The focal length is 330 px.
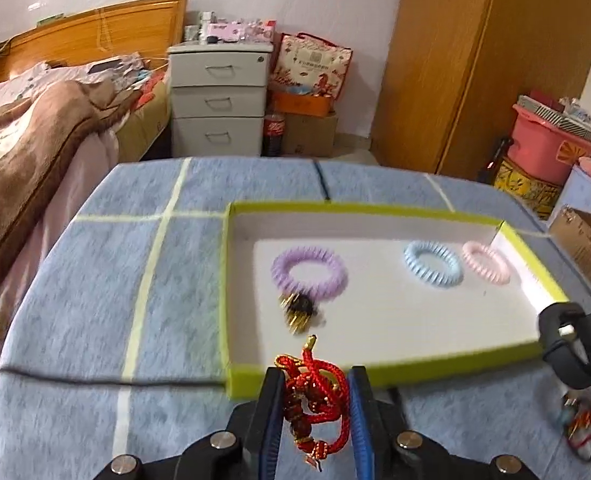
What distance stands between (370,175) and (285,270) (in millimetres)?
208

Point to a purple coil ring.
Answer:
[310, 271]

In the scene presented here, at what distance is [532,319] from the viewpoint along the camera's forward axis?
0.766 ft

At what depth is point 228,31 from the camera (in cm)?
127.4

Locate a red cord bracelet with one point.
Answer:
[317, 400]

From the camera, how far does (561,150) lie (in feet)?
2.599

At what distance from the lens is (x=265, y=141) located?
58.70 inches

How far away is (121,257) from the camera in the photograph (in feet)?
0.776

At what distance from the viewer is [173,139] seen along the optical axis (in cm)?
127.5

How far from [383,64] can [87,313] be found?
5.938 ft

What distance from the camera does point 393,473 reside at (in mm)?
59

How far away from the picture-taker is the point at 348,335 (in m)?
0.202

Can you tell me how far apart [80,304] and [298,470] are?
18.0 cm

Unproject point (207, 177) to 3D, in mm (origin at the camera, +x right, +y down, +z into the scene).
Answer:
(-95, -69, 347)

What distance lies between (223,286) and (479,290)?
213mm

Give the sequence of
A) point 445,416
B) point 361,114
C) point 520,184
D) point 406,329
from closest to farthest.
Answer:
point 445,416
point 406,329
point 520,184
point 361,114

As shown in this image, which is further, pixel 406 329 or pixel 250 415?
pixel 406 329

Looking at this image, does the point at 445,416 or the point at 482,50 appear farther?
the point at 482,50

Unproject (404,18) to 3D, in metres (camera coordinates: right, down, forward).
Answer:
(0.498, -1.112, 1.291)

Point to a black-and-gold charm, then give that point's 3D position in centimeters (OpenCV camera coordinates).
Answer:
[301,309], at (0.3, 4.3, 20.2)
